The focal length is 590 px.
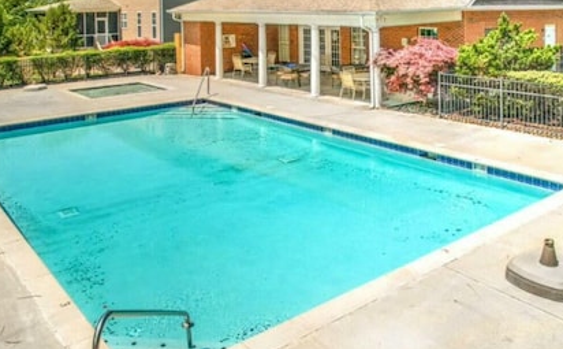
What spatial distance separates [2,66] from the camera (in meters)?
22.4

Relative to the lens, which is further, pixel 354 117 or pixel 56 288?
pixel 354 117

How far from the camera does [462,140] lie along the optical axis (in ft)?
40.8

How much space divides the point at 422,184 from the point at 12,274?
23.8ft

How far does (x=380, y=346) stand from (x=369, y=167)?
300 inches

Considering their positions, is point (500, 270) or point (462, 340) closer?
point (462, 340)

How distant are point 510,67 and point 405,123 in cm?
320

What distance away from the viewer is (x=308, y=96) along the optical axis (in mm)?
18711

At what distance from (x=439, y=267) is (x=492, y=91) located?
8.39 metres

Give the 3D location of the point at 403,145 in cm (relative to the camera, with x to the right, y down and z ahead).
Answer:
(259, -61, 1242)

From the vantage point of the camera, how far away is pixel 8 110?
57.8ft

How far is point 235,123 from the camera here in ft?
54.7

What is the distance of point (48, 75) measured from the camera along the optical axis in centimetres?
2369

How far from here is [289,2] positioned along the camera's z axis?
62.9ft

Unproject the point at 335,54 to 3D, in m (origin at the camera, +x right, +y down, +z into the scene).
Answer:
(2.20, -4.90, 23.90)

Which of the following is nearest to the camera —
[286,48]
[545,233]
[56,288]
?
[56,288]

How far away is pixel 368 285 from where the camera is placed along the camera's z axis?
6.09 meters

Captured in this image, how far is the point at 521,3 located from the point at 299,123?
9722 millimetres

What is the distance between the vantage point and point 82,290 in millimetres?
7259

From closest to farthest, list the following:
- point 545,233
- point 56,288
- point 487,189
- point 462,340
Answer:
point 462,340 → point 56,288 → point 545,233 → point 487,189

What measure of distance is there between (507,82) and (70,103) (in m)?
13.0

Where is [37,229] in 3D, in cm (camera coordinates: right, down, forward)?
(-379, 85, 923)

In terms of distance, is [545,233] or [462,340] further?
[545,233]
